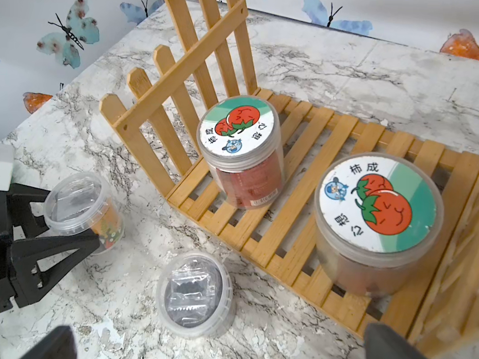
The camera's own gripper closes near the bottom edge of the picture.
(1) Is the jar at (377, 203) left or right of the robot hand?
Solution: Measured against the claw, the jar at (377, 203) lies right.
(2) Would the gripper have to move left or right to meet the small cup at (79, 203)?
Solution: Relative to my fingers, the small cup at (79, 203) is on my left.
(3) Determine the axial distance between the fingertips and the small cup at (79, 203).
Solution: For the fingertips to be even with the small cup at (79, 203), the arm must advance 20.5 cm.
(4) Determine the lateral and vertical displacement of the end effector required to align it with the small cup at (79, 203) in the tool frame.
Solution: The sideways and vertical offset from the gripper's axis to the small cup at (79, 203) is 14.0 cm left and 8.0 cm down.
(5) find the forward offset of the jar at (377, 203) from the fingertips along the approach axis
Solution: Along the tool axis, the jar at (377, 203) sits beyond the tool tip by 12.5 cm.
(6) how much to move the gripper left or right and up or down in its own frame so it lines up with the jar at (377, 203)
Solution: Aligning the claw with the jar at (377, 203) in the gripper's own frame takes 11.8 cm right and 2.9 cm down.
